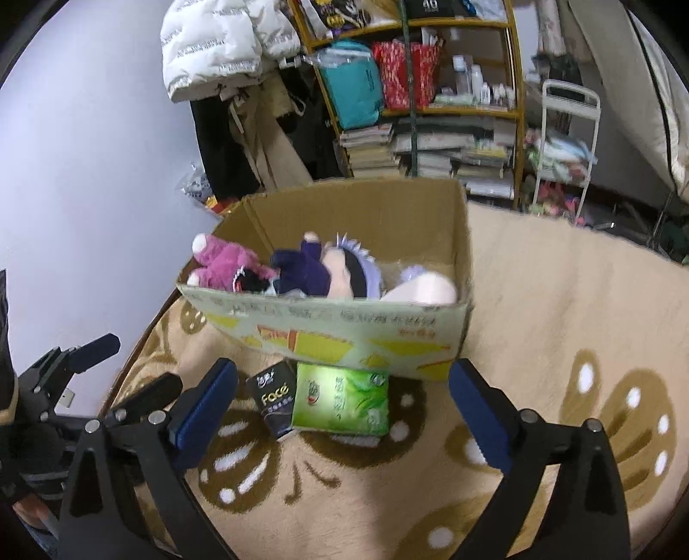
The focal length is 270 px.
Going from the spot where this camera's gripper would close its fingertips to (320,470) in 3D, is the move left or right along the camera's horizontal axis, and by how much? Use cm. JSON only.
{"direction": "left", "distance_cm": 2.1}

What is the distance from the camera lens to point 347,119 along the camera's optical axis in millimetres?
808

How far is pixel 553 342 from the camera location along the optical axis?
195 millimetres

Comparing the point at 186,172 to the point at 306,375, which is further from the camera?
the point at 186,172

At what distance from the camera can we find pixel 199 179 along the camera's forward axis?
0.918 metres

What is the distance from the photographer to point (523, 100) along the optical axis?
1.750 ft

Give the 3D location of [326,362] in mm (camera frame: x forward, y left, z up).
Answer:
(233, 15, -69)

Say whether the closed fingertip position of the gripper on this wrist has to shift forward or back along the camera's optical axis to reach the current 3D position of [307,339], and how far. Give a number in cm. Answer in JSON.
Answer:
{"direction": "forward", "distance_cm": 7.3}

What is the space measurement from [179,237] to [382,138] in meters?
0.945

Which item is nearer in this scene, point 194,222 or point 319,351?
point 319,351

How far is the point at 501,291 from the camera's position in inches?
9.86

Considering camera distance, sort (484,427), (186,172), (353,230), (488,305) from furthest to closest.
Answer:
(186,172), (353,230), (488,305), (484,427)

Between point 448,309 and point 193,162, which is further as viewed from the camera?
point 193,162

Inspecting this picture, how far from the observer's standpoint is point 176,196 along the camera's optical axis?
942 millimetres

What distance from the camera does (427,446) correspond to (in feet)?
0.593

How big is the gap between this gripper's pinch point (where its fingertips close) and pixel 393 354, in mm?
65

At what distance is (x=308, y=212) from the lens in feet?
0.940

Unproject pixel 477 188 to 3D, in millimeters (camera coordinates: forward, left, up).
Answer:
(866, -507, 367)

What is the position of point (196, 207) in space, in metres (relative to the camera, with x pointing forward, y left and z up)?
(1.047, 0.672, 0.360)

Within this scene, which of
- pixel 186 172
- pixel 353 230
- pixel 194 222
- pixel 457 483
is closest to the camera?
pixel 457 483

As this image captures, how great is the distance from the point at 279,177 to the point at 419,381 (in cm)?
101.1

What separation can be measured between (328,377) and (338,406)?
0.025m

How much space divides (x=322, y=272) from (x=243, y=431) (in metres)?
0.179

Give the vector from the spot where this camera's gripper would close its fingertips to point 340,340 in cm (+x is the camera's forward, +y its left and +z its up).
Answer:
(5.7, 0.3, -0.2)

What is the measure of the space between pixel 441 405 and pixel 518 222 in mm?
277

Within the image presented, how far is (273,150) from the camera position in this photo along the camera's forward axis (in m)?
0.915

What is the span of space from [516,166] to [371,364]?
94.8 centimetres
